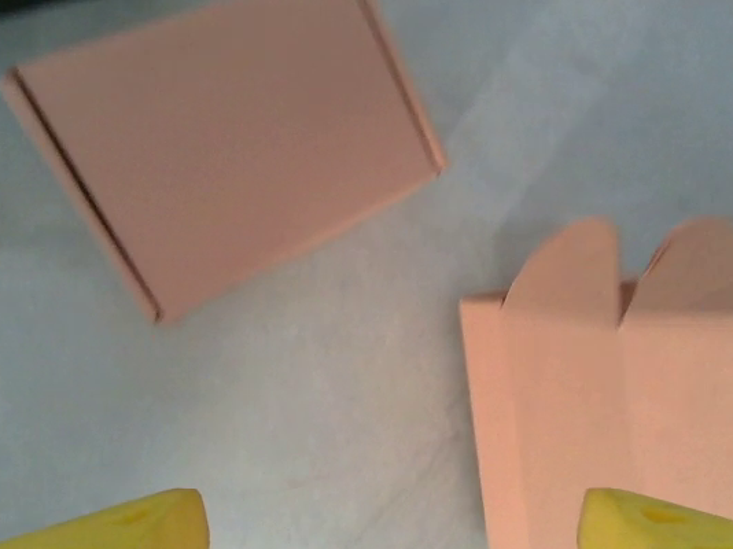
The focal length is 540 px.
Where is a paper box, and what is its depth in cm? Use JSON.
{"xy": [224, 135], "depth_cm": 21.9}
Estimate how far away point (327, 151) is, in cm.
23.6
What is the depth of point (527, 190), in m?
0.329
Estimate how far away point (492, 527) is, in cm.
29.6
